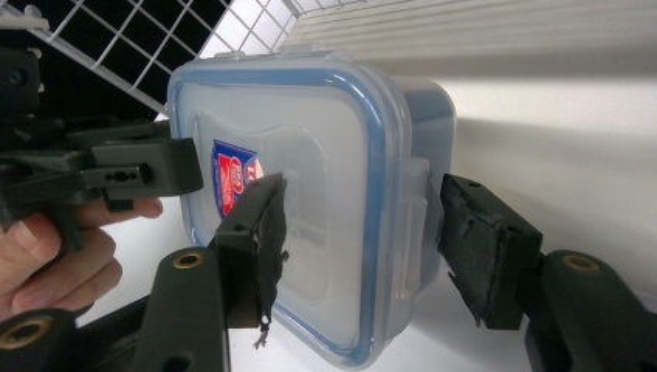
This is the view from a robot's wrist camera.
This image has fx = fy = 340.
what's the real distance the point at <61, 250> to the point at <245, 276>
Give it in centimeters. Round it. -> 16 cm
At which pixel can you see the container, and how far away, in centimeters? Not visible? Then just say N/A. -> <310, 146>, 9 cm
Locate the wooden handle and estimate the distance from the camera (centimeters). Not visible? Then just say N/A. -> N/A
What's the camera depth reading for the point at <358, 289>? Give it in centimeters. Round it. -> The depth is 9 cm.
